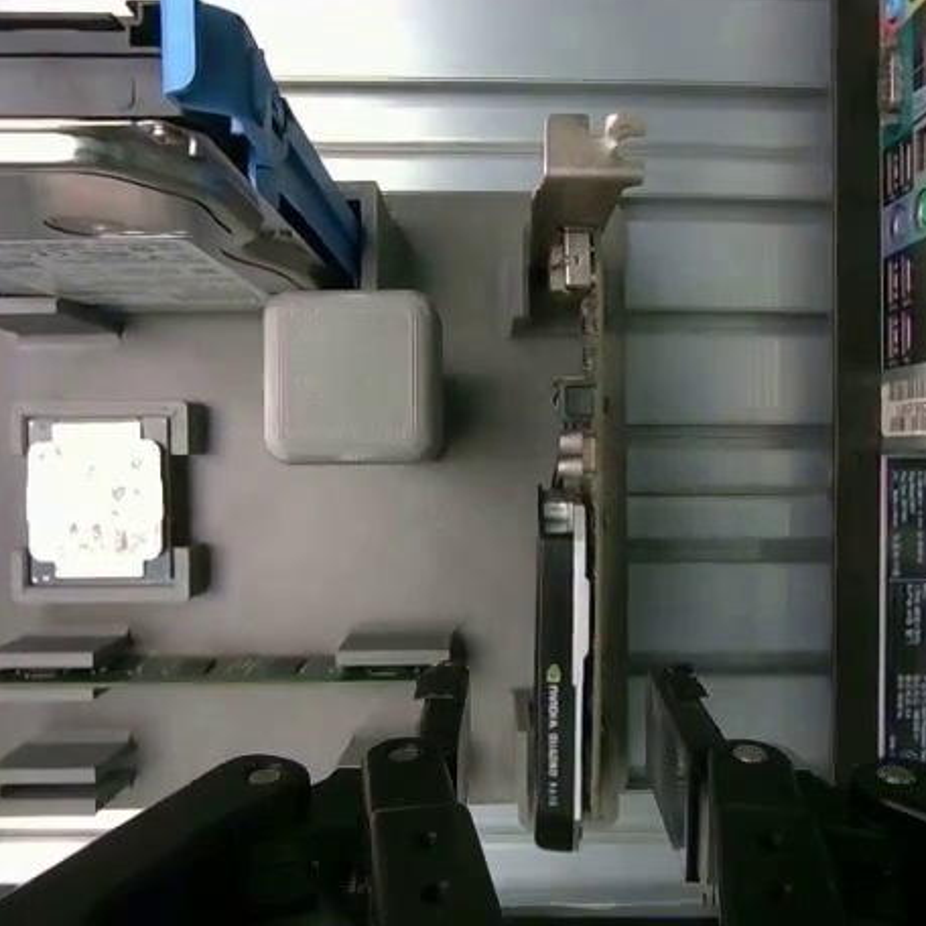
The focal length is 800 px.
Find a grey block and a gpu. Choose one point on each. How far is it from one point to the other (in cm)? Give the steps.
Grey block: at (350, 374), depth ≈ 13.1 cm
Gpu: at (579, 561), depth ≈ 19.7 cm
Gap across the image ≈ 5.8 cm
Depth gap = 19.7 - 13.1 = 6.6 cm
Straight-line distance = sqrt(gap across the image^2 + depth gap^2) = sqrt(5.8^2 + 6.6^2) = 8.8 cm
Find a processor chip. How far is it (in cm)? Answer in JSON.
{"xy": [98, 502], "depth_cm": 25.4}
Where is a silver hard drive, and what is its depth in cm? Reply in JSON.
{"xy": [59, 185], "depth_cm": 13.8}
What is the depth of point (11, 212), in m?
0.152
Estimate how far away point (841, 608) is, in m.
0.263
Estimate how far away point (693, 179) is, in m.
0.278
